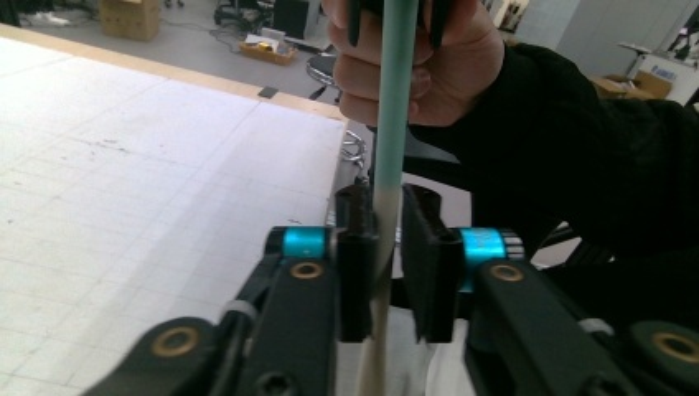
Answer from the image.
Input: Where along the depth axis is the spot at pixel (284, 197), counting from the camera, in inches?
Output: 12.5 in
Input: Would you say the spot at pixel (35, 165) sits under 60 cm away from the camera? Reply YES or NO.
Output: YES
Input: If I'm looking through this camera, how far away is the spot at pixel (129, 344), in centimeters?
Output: 18.4 cm
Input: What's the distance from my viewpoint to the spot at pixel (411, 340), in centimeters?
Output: 22.3 cm
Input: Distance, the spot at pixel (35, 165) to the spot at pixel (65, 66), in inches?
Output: 9.3 in
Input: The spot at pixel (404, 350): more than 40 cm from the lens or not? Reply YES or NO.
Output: NO
